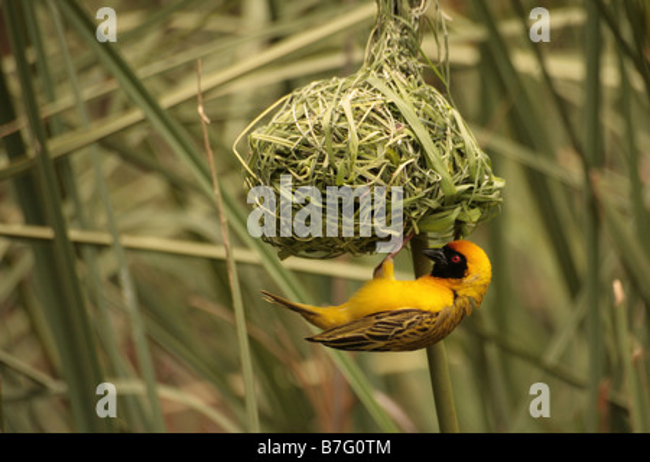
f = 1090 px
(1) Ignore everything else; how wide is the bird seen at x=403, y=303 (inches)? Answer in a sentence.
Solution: Measured across, the bird seen at x=403, y=303 comes to 1.7 inches.
